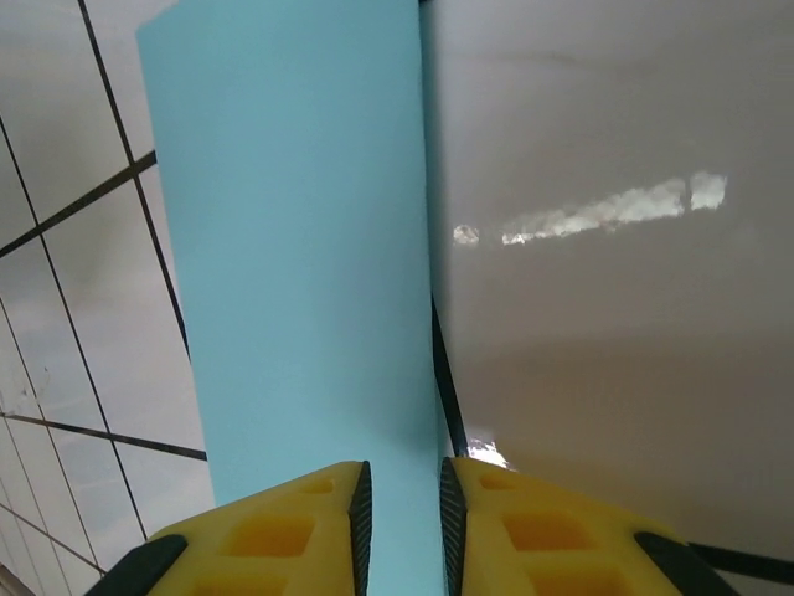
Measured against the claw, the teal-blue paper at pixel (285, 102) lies left.
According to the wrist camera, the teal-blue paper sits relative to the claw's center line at 64 millimeters up.
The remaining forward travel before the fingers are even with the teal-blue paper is 48 millimeters.
